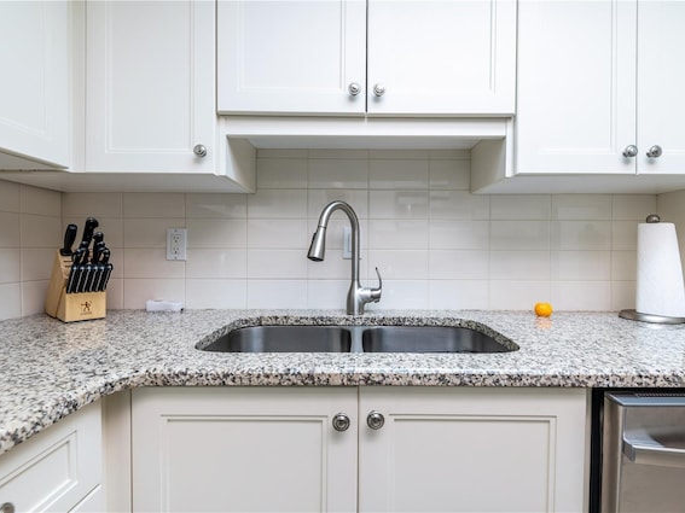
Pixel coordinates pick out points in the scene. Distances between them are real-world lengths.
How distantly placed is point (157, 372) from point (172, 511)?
0.96ft

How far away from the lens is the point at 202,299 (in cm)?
144

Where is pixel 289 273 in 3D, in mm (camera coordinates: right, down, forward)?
(-198, 63, 1440)

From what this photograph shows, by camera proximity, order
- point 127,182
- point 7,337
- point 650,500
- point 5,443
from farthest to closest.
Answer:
1. point 127,182
2. point 7,337
3. point 650,500
4. point 5,443

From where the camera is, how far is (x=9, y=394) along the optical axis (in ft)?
2.10

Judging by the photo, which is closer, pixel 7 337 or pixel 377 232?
pixel 7 337

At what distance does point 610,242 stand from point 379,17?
115cm

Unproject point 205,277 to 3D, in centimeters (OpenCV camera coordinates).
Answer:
(-51, 8, 145)

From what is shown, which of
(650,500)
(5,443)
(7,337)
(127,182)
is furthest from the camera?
(127,182)

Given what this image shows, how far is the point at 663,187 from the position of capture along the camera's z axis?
126 cm

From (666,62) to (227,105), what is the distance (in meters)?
1.23

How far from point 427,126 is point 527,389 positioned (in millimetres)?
730

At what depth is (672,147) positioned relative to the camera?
1.04m

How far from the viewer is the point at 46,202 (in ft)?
4.49

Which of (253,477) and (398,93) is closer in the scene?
(253,477)

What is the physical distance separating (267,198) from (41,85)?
687 mm

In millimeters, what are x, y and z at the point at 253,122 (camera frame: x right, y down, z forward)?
(-252, -381, 1087)

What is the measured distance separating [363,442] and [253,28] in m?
1.09

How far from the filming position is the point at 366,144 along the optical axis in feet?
4.16

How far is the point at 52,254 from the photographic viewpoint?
55.5 inches

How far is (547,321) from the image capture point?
3.99 ft

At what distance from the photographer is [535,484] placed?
2.50ft
